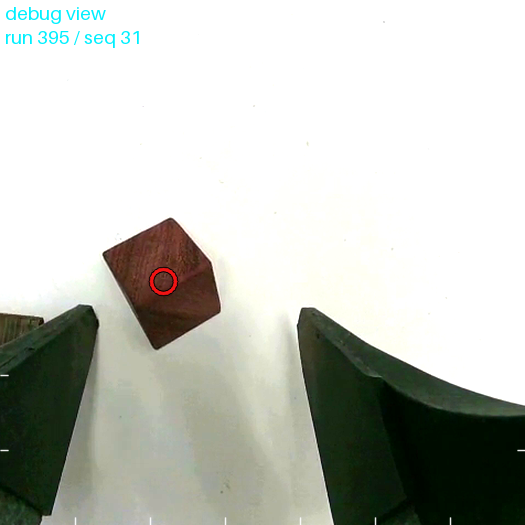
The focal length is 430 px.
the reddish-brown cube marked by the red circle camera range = 5.8 in
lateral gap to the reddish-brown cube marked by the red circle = 0.4 in left
